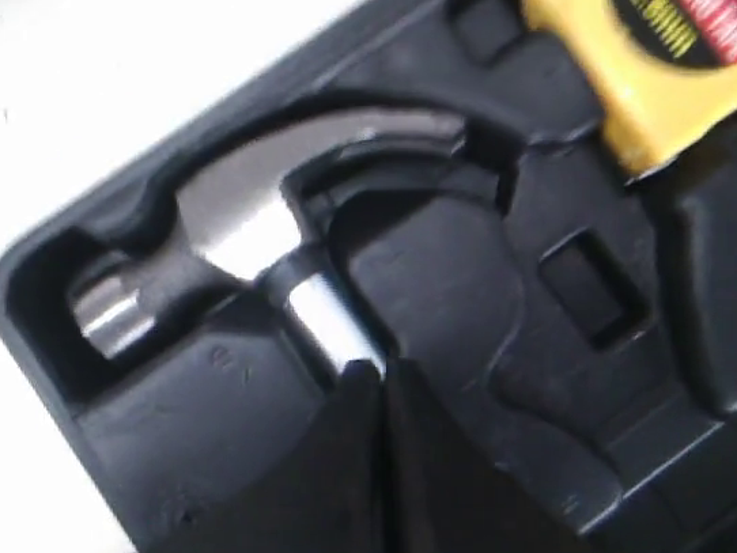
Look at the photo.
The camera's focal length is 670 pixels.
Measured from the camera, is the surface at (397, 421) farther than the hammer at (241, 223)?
No

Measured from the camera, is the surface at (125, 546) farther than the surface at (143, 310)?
Yes

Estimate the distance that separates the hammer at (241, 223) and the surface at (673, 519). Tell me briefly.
Close to 126 millimeters.

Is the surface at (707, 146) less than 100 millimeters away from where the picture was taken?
No

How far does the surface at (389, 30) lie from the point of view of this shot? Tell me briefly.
Depth: 157 millimeters.

